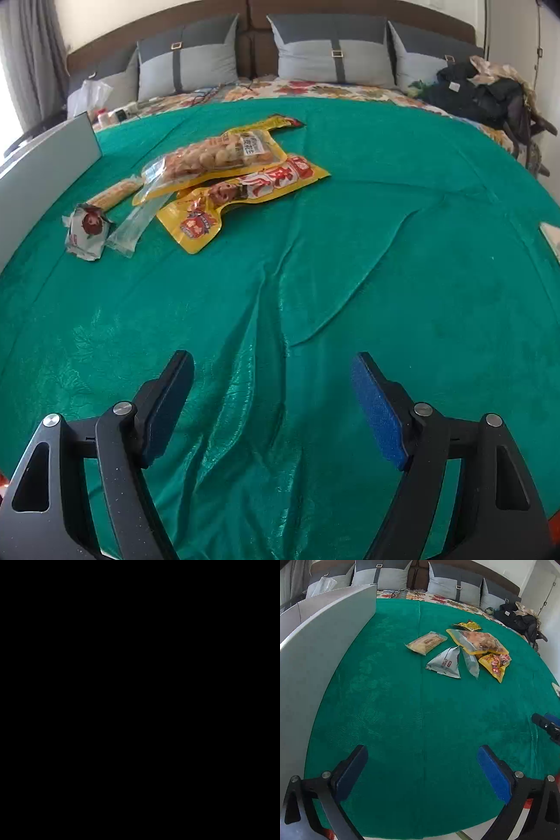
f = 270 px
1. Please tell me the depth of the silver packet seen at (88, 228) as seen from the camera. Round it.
Approximately 19 centimetres.
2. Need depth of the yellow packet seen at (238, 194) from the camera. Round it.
Somewhere near 21 centimetres.
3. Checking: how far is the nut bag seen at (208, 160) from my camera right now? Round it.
It's roughly 22 centimetres from the lens.
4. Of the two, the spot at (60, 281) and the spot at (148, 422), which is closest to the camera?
That's the spot at (148, 422).
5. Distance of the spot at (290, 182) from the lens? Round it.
Around 22 centimetres.
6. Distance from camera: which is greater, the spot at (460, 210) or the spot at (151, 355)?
My answer is the spot at (460, 210).
